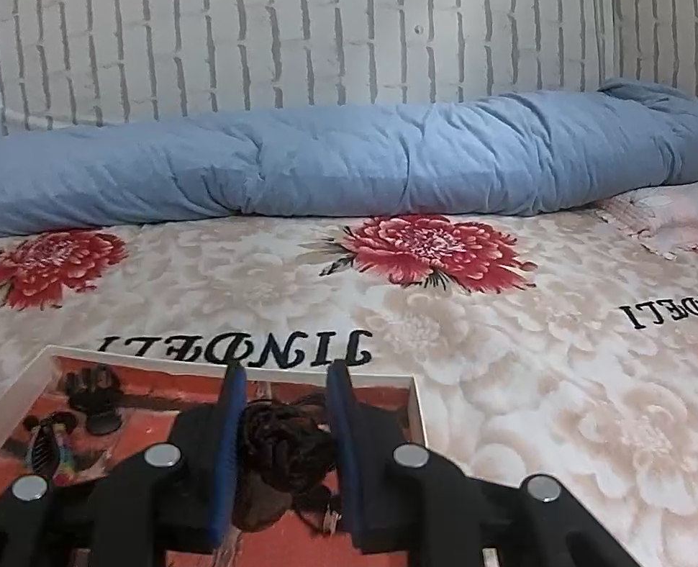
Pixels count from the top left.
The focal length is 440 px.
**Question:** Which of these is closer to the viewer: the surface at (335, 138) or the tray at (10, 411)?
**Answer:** The tray at (10, 411).

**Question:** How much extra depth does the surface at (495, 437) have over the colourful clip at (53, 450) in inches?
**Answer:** 2.7 in.

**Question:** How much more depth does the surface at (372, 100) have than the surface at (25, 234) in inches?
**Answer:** 16.2 in.

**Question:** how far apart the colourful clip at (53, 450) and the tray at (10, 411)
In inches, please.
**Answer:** 3.0 in.

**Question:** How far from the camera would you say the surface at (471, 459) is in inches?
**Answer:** 11.9 in.

